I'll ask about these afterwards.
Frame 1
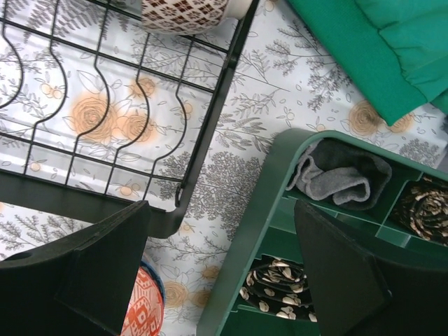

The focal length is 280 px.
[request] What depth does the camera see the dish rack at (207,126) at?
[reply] 26.1 cm
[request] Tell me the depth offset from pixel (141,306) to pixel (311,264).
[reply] -16.5 cm
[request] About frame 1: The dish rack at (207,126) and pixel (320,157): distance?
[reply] 10.9 cm
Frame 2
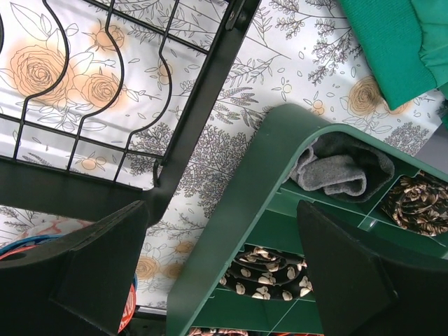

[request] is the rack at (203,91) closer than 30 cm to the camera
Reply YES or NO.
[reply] YES
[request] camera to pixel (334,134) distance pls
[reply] 20.9 cm
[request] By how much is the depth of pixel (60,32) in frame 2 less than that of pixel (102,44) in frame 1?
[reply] 5.7 cm
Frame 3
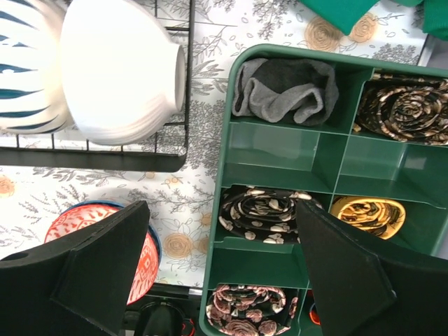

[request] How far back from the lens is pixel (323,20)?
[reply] 28.1 cm
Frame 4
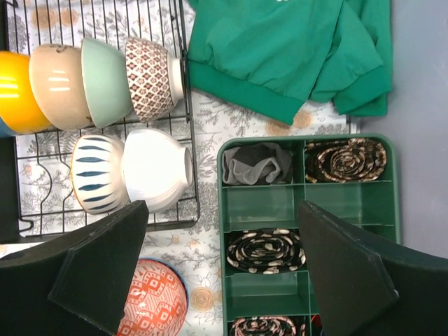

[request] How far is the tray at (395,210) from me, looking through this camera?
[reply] 35.7 cm
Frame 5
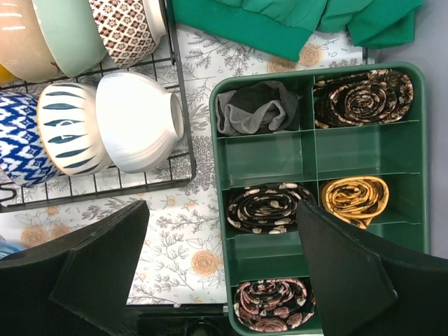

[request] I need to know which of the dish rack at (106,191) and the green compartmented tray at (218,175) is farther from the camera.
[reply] The dish rack
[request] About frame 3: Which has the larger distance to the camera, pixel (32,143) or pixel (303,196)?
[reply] Pixel (32,143)
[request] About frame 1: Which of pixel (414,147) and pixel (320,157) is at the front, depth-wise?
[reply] Pixel (320,157)
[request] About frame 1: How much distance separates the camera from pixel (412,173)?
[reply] 24.0 cm
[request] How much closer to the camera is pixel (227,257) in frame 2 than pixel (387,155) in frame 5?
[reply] 14.5 cm
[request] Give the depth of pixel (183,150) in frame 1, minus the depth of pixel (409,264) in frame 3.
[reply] 22.0 cm
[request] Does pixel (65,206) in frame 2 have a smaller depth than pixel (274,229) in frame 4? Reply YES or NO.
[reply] YES
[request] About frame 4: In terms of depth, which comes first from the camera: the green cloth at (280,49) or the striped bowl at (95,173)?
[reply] The striped bowl
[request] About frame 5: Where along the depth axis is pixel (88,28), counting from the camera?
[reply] 28.6 cm
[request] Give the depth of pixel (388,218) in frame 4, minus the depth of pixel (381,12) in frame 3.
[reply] 8.9 cm
